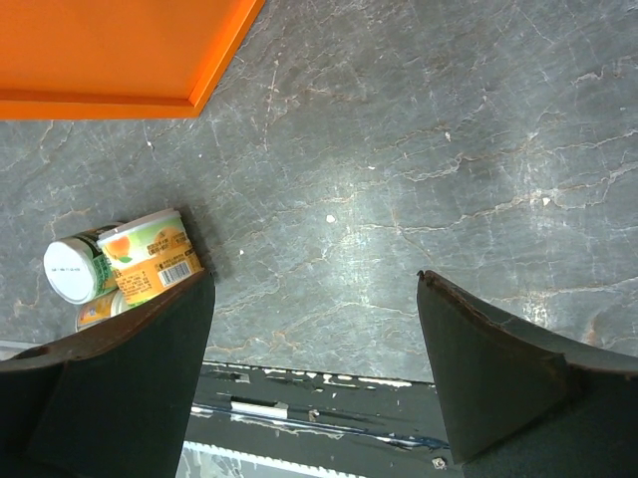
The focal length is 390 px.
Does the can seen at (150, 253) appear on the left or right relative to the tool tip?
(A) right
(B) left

B

